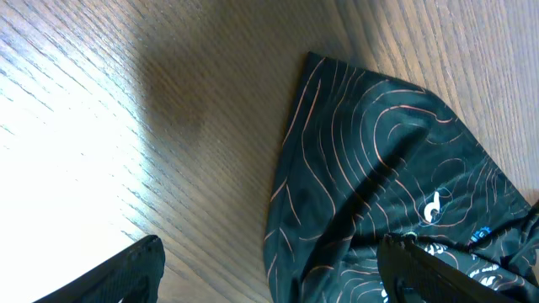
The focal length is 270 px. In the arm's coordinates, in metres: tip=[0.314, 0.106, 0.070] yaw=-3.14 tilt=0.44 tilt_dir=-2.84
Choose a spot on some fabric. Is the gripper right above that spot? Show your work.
Fabric: pixel (388, 171)
Where the gripper would land: (214, 166)
Offset right in the image ≈ 0.137 m
Offset up in the image ≈ -0.022 m
Image right, in the arm's axes = (cos(yaw), sin(yaw)) = (cos(-3.14), sin(-3.14)) = (-1.000, -0.002)
Image up, in the arm's axes = (-sin(yaw), cos(yaw)) = (0.002, -1.000)
Move = offset right × image right + offset up × image up = 0.137 × (-1.000, -0.002) + (-0.022) × (0.002, -1.000) = (-0.137, 0.022) m
Target = tip + move = (0.314, 0.106) + (-0.137, 0.022) = (0.177, 0.128) m
Distance to move = √((-0.137)² + 0.022²) = 0.139 m
Lined up (within 0.02 m)? 0.139 ≥ 0.02, so no
